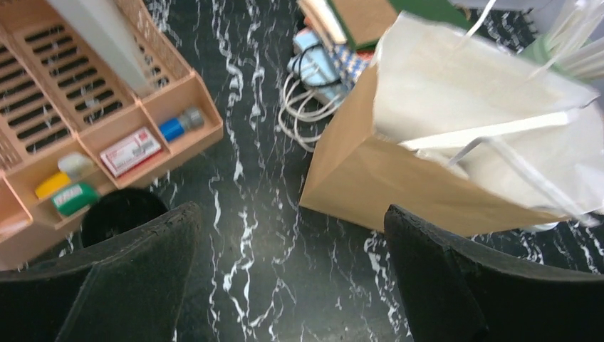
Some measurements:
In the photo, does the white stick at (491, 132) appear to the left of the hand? no
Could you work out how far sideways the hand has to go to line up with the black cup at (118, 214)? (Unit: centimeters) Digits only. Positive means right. -19.8
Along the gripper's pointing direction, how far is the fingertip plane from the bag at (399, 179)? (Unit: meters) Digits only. 0.086
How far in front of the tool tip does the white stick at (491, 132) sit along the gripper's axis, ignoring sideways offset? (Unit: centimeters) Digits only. 19.1
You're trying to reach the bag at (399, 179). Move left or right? right
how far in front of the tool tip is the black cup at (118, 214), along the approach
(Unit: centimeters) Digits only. 10.3
